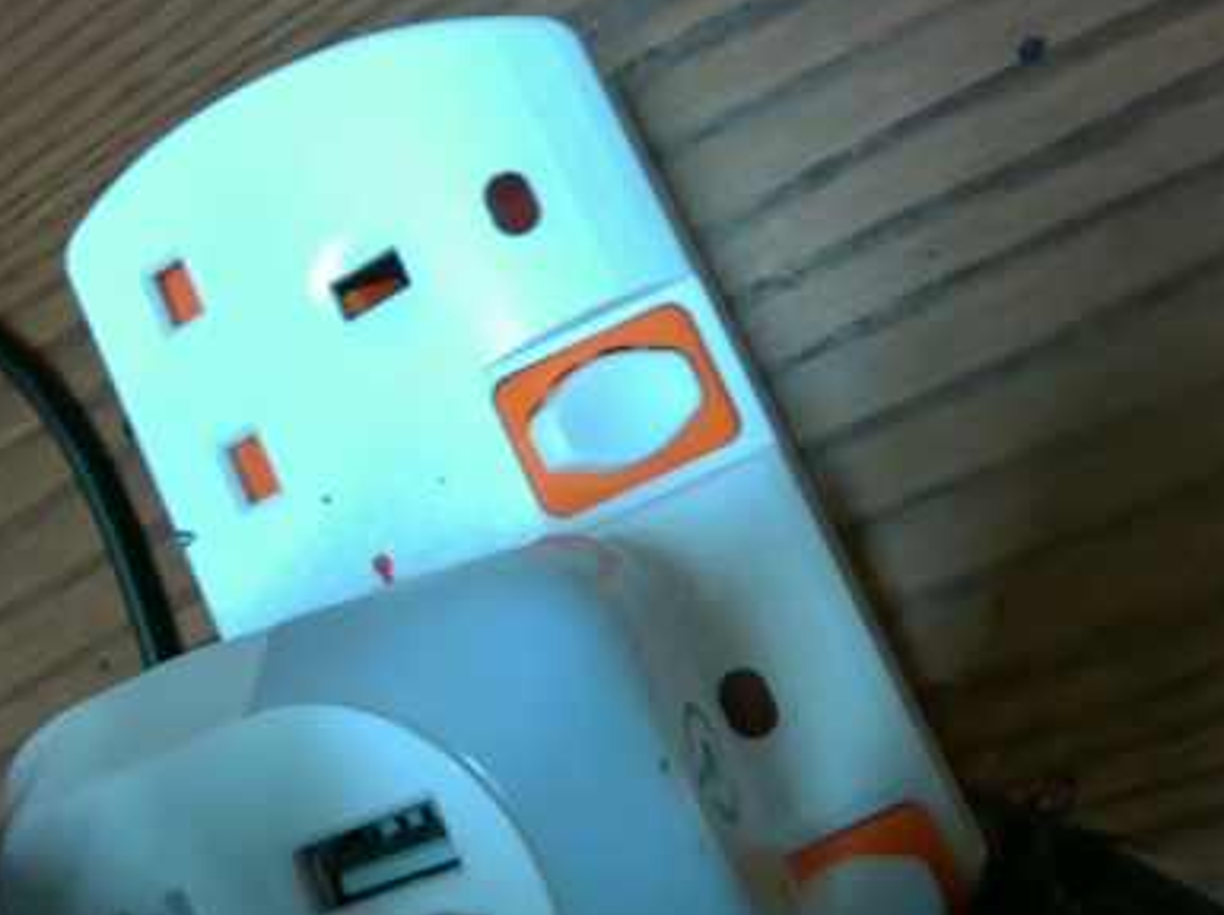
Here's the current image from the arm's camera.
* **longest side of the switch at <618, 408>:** 1.7 cm
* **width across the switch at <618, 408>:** 1.1 cm
